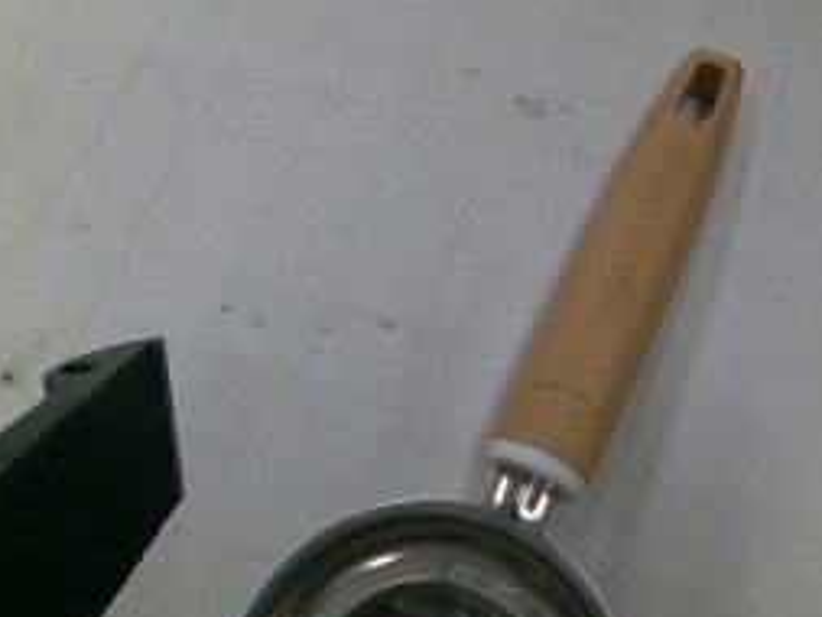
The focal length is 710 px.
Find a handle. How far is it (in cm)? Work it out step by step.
Position in the image: (592, 342)
Opposite edges: (580, 244), (674, 287)
Apparent size = sqrt((674 - 580)**2 + (287 - 244)**2) = 103 px
Real size ~ 2.2 cm
Depth = focal length * real size / apparent size = 710 * 2.2 / 103 = 15.2 cm
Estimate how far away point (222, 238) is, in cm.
17.6
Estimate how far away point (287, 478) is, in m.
0.151
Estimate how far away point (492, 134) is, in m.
0.187
